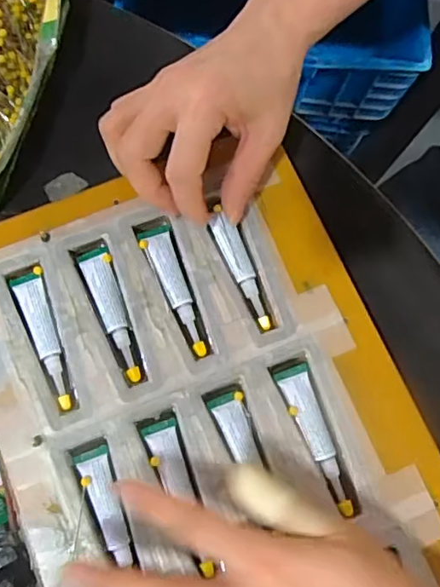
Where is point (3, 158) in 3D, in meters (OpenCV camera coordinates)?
(-0.141, -0.088, 0.360)

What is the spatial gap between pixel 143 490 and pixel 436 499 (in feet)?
0.547

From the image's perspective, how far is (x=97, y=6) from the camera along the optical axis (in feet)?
1.438

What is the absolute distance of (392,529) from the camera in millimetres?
317

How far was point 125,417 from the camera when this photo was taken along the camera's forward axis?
32.2cm

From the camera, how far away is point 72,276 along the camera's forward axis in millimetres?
341

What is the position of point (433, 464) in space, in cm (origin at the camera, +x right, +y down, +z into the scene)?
(12.0, 9.7, 33.2)

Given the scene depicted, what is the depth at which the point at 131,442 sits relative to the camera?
319 millimetres

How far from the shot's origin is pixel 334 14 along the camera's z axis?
0.326m

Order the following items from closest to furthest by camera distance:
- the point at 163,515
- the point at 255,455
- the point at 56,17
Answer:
the point at 163,515 < the point at 255,455 < the point at 56,17

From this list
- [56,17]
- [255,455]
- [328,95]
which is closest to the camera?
[255,455]

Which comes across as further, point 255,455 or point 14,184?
point 14,184

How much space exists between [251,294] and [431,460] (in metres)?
0.139

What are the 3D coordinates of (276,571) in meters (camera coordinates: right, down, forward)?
(0.024, 0.121, 0.251)

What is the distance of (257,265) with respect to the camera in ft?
1.153

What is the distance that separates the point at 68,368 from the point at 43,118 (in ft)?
0.643

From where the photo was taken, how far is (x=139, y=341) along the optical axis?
337 mm

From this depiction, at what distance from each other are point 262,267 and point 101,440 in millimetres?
140

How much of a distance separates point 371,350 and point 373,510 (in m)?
0.089

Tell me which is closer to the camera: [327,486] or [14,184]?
[327,486]

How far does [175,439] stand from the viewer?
322 mm

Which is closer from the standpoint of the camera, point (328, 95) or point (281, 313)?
point (281, 313)
